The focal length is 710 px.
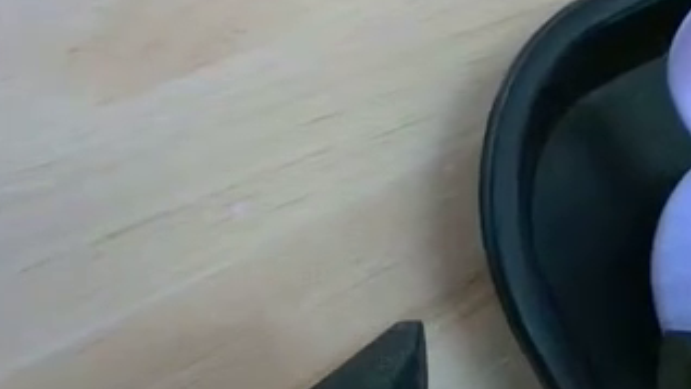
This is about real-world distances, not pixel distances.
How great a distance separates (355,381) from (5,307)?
0.10 metres

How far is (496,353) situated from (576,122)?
0.224ft

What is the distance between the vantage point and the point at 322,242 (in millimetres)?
169

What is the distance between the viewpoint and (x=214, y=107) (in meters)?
0.17

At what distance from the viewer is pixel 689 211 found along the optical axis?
15.8cm

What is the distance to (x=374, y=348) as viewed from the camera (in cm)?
9.5

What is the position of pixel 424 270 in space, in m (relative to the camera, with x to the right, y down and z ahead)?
(0.020, 0.019, 0.174)

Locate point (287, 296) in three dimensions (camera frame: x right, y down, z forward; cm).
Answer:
(-1.2, 2.3, 16.5)

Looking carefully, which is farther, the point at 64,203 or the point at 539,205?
the point at 539,205

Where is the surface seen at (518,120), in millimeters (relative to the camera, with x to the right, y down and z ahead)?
(42, -18, 168)

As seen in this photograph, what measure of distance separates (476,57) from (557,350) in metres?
0.08

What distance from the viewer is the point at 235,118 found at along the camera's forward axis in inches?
6.76

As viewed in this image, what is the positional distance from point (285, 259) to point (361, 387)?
0.287 ft

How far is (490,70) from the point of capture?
0.19 meters

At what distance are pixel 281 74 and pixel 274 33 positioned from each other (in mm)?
11

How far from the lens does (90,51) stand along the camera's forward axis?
0.17 meters

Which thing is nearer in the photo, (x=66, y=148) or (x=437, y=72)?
(x=66, y=148)

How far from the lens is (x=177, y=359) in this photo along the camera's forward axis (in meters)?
0.16

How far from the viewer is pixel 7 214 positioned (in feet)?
0.51

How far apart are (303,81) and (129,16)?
4.0 centimetres

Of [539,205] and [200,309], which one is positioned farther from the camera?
[539,205]
